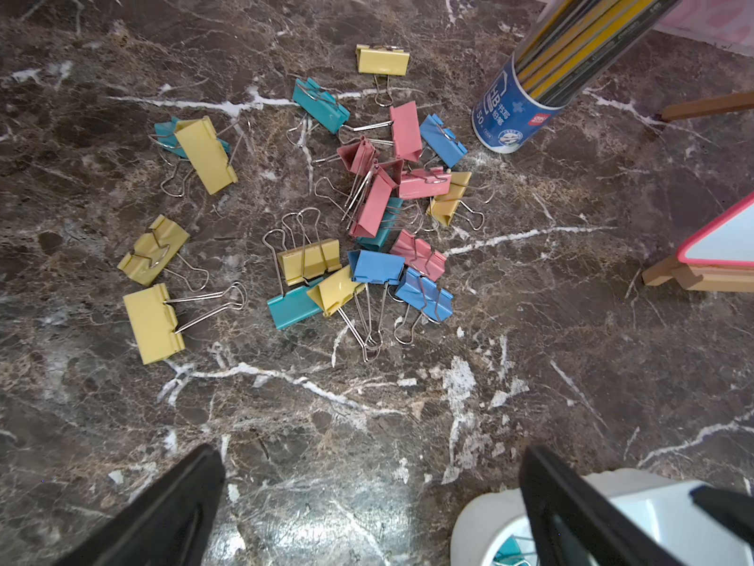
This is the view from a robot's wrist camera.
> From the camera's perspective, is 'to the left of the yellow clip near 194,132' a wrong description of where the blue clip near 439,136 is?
yes
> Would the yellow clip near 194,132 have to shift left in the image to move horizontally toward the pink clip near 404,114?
no
